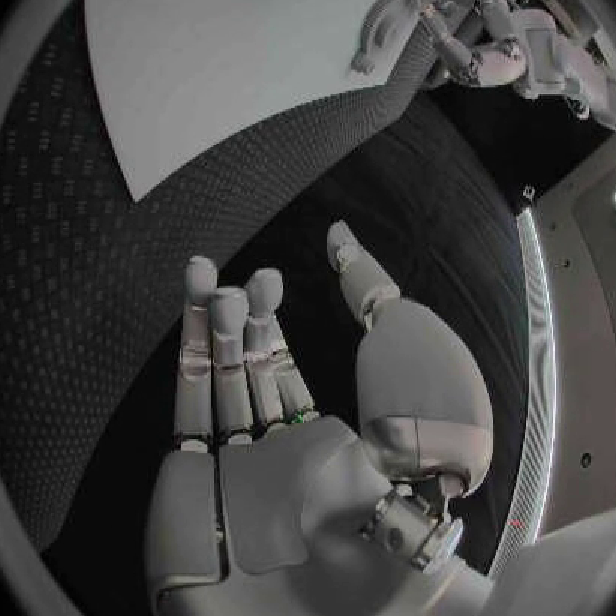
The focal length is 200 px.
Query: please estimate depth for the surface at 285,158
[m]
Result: Roughly 0.205 meters
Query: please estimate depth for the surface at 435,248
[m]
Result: Roughly 0.856 meters
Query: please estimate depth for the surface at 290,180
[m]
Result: Roughly 0.252 meters
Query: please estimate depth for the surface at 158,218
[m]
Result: Roughly 0.112 meters
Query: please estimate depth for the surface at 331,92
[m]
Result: Roughly 0.169 meters
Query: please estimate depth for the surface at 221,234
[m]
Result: Roughly 0.202 meters
